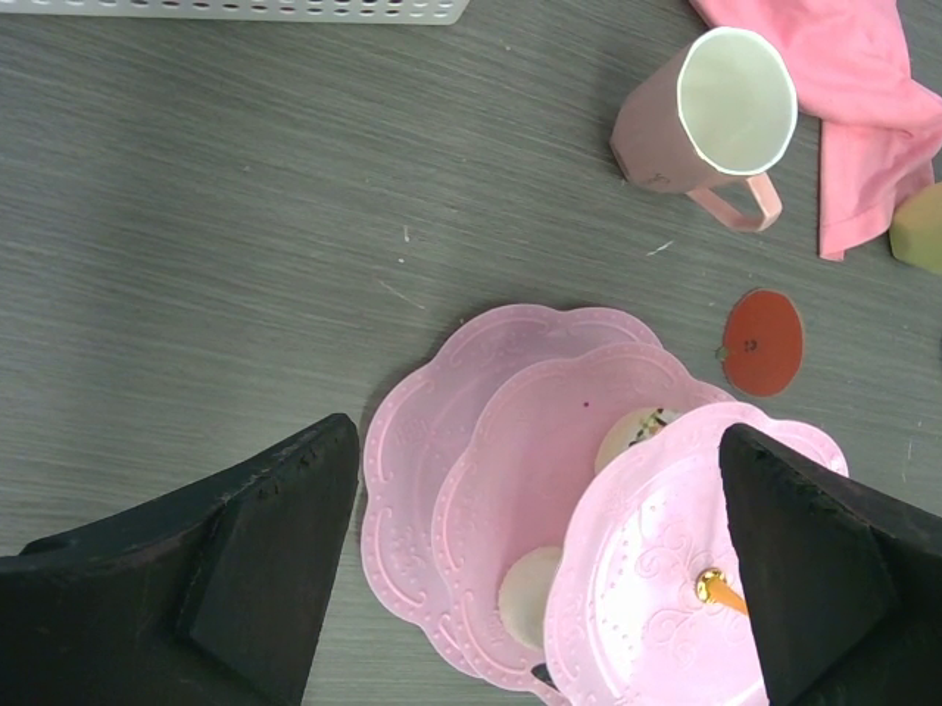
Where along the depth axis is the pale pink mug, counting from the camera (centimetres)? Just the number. 41.3
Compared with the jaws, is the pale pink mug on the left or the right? right
